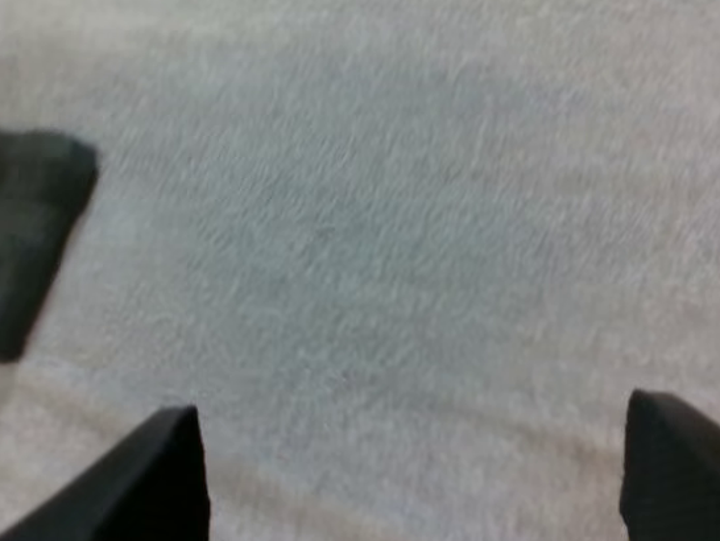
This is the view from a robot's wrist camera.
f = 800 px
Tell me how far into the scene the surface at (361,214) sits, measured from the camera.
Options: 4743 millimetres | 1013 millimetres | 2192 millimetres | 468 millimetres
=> 468 millimetres
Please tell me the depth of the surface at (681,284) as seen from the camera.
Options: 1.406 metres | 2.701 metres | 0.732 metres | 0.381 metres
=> 0.381 metres
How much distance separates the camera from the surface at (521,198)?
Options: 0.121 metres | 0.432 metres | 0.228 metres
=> 0.432 metres
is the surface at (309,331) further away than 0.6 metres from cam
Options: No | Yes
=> No
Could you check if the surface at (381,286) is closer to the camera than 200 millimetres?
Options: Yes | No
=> No
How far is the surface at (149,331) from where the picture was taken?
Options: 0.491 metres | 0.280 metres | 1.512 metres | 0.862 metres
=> 0.491 metres
